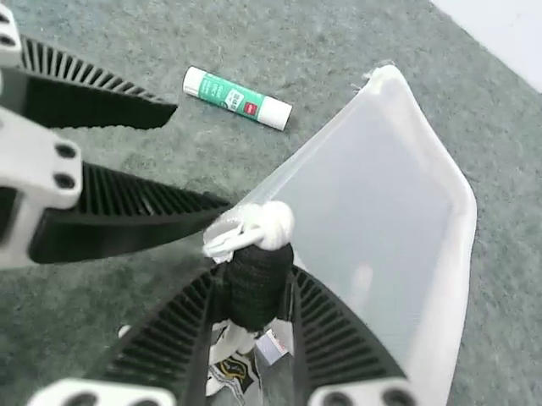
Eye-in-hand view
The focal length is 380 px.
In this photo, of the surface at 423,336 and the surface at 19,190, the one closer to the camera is the surface at 19,190.
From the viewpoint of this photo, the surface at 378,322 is 24.4 centimeters away.
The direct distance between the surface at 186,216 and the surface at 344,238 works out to 13.9 centimeters.
